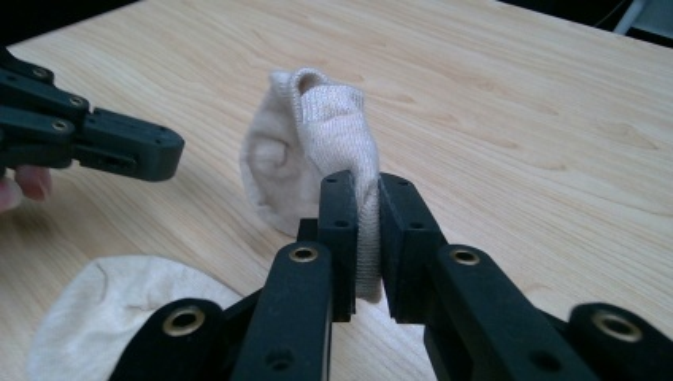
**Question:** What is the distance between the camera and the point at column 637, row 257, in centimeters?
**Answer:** 18.7cm.

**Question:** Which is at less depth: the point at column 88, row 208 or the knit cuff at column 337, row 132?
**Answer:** The knit cuff at column 337, row 132, I think.

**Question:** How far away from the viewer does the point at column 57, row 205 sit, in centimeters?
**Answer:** About 20.8cm.

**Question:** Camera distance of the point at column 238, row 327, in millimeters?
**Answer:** Somewhere near 64mm.

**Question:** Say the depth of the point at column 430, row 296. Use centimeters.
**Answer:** 7.7cm.

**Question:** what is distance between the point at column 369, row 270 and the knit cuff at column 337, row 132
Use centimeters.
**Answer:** Approximately 4.8cm.

